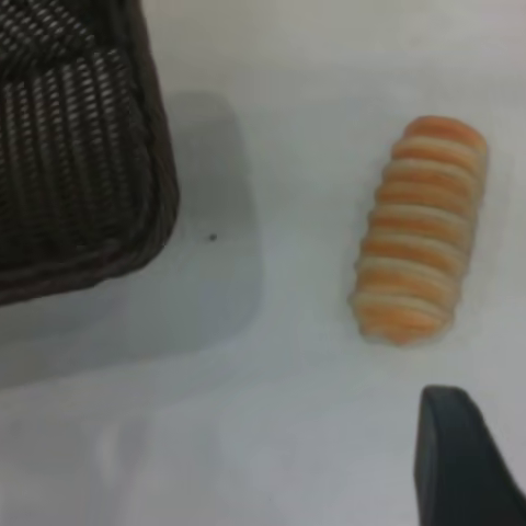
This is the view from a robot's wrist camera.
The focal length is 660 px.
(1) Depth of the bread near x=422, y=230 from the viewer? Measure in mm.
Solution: The bread near x=422, y=230 sits about 384mm away.
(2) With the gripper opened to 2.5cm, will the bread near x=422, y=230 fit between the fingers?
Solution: no
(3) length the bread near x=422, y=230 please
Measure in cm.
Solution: About 14.3cm, I think.
